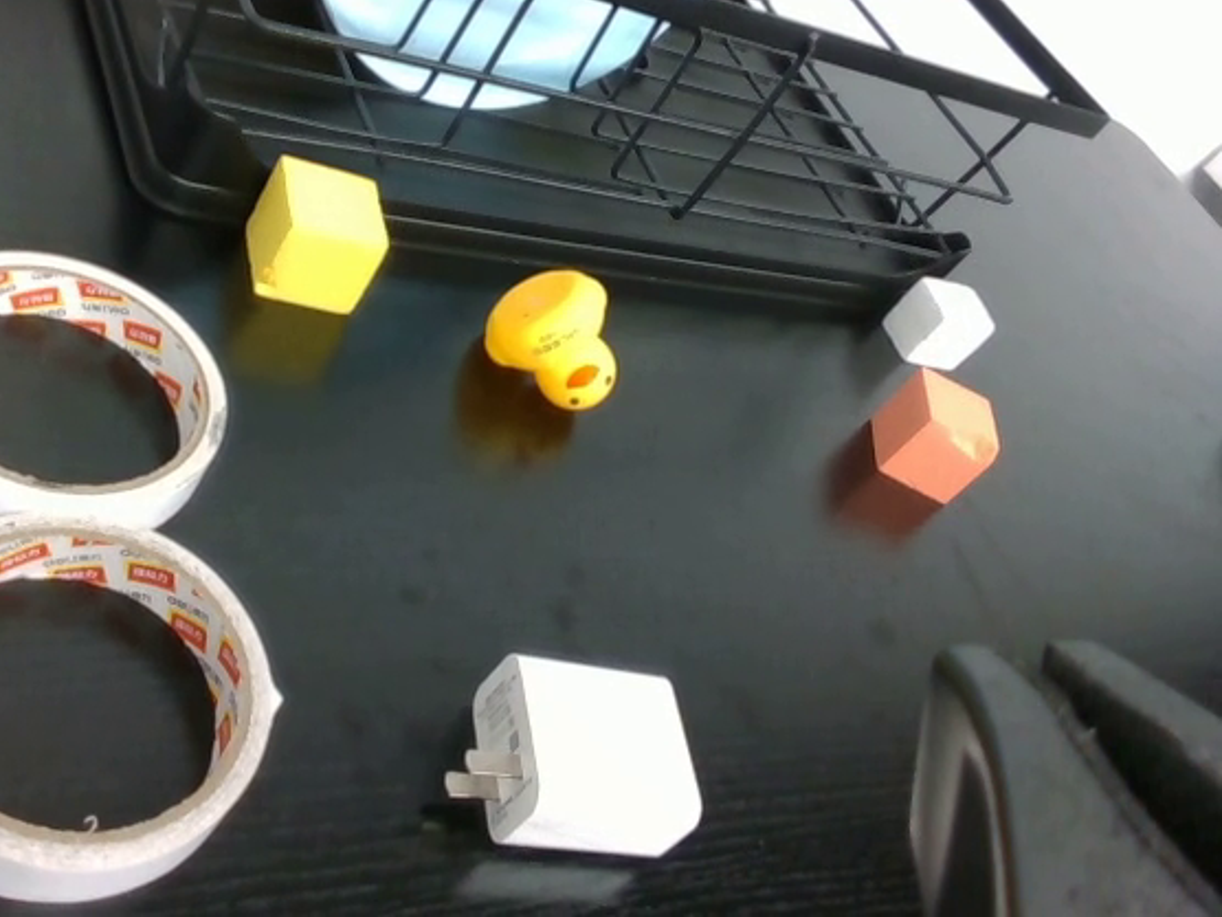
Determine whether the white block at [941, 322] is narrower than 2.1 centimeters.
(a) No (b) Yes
(a)
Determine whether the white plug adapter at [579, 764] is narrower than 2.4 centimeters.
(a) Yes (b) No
(b)
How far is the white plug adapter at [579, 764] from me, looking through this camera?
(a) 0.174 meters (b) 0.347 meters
(b)
